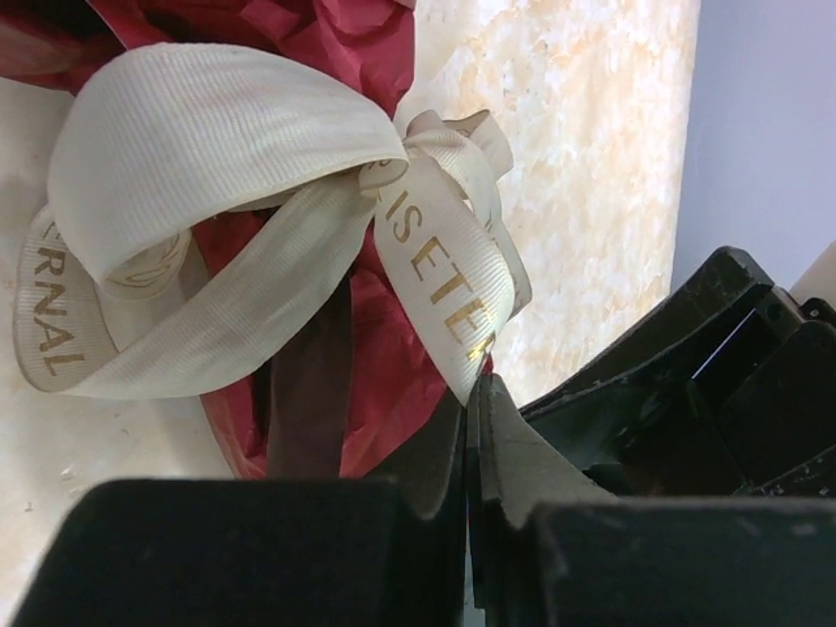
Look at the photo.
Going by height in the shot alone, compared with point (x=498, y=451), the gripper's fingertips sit higher.
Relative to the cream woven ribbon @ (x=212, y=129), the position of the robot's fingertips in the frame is lower.
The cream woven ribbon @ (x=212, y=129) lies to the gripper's left.
